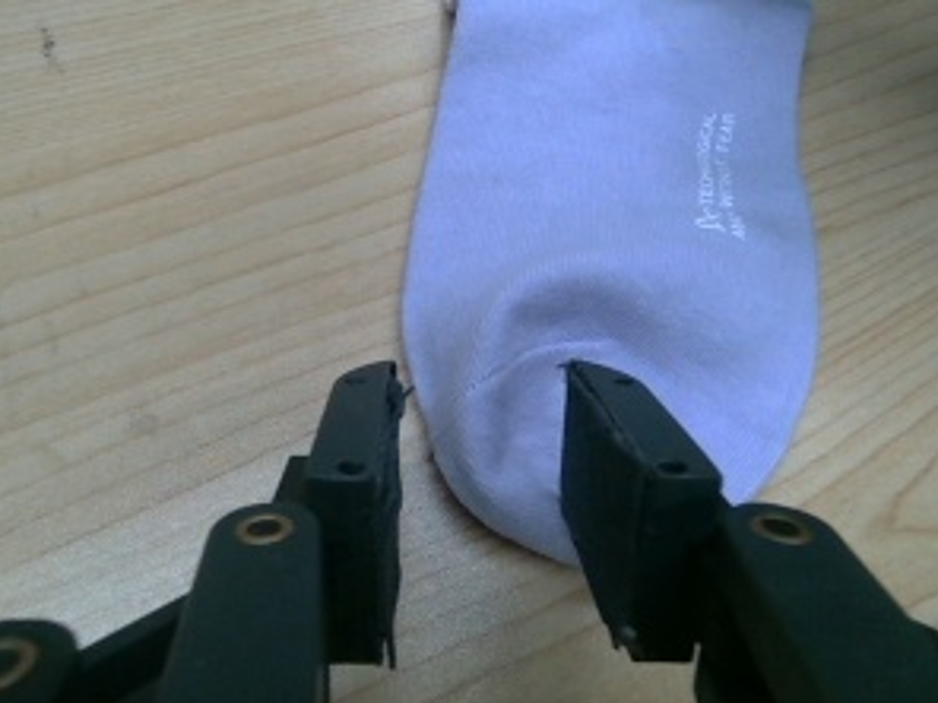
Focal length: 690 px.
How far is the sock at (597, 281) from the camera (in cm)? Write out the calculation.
True size ≈ 8.3 cm
Edge pixels: (404, 281), (815, 281)
Size in the image = 815 - 404 = 411 px
Depth = focal length · true size / size in the image = 690 · 8.3 / 411 = 13.9 cm
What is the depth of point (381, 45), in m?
0.165
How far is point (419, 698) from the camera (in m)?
0.106
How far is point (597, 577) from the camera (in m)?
0.082
